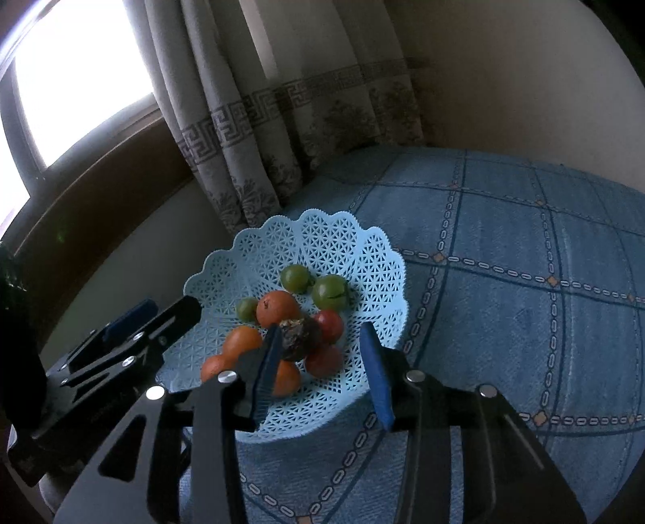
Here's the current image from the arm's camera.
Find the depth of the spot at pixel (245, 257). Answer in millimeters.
~267 mm.
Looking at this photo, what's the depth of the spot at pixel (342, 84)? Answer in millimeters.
~420 mm.
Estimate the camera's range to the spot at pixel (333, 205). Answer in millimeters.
~333 mm.
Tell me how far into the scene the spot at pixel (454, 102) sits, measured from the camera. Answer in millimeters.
~745 mm.
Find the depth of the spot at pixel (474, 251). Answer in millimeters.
~214 mm.
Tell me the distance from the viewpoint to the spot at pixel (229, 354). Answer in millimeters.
~185 mm.
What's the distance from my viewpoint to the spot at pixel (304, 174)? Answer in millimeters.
~418 mm.
